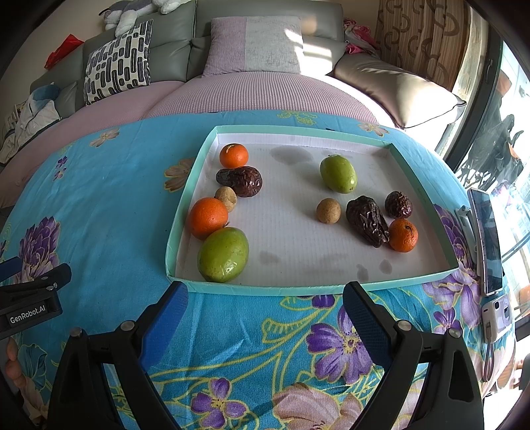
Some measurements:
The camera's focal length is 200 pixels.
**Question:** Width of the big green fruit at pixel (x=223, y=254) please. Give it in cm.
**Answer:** About 3.9 cm

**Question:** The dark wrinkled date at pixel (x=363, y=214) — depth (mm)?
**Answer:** About 180 mm

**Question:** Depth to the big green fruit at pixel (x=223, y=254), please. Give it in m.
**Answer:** About 0.147 m

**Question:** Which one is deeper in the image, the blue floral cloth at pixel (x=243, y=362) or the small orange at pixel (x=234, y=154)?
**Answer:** The small orange

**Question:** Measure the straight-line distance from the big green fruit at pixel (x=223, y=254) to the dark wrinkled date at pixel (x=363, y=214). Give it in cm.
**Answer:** About 13.5 cm

